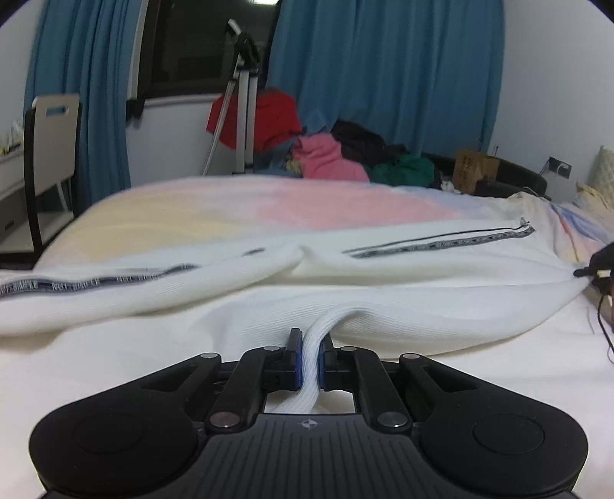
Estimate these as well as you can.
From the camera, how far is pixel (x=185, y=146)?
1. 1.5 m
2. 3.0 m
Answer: 1.
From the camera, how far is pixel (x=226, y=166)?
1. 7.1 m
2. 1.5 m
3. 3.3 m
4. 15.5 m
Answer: 2.
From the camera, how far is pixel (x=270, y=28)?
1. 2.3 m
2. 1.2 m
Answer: 2.
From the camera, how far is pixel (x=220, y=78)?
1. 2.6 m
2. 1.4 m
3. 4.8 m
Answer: 2.
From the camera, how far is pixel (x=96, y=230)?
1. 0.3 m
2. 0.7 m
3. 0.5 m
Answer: 1.
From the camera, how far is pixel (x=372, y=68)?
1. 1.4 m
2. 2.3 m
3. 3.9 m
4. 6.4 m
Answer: 1.
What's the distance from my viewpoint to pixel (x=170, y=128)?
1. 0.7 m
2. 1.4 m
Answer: 2.
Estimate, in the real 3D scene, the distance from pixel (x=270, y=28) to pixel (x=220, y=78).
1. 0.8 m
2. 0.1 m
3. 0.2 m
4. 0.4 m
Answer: 4.
